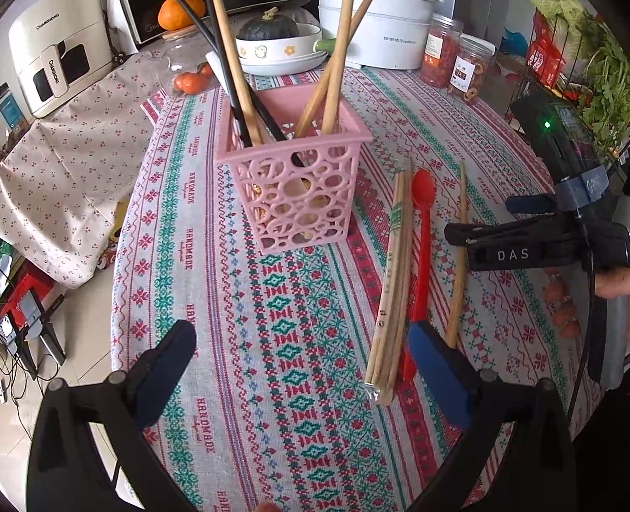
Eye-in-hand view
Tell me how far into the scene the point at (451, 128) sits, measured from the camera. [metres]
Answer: 0.287 m
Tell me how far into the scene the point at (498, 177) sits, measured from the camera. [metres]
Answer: 0.243 m
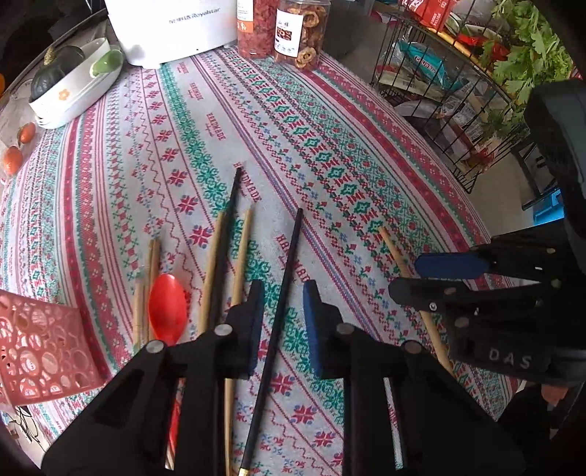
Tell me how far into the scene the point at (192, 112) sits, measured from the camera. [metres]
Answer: 0.192 m
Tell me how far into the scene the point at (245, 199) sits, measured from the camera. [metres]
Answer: 0.163 m
